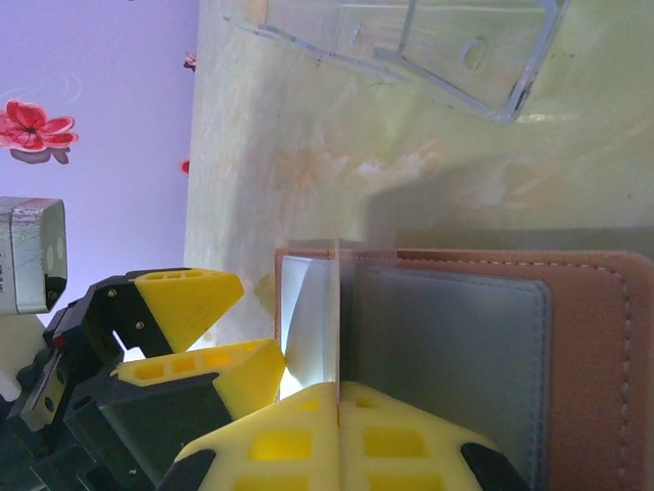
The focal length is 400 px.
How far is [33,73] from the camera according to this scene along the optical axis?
578 mm

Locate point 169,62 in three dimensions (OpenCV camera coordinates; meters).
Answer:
(-0.266, -0.302, 0.652)

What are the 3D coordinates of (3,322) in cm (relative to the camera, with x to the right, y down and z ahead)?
(-13.5, 3.2, 16.2)

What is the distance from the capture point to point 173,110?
2.174ft

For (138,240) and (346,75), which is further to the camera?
(138,240)

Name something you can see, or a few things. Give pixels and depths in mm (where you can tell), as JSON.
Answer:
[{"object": "card holder", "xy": [593, 358], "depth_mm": 61}, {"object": "clear plastic stand", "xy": [450, 61]}]

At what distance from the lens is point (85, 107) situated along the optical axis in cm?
60.9

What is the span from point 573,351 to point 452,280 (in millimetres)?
30

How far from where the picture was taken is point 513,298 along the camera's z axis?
74mm

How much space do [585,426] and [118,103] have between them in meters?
0.726

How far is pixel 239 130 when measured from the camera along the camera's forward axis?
309 millimetres

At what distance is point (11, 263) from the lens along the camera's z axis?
0.148m

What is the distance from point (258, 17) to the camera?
27.5cm

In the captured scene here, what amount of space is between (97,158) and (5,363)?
559mm

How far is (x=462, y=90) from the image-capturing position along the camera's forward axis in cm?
9.6

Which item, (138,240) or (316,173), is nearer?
(316,173)

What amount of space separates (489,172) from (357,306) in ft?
0.193

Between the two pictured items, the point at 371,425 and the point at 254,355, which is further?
the point at 254,355
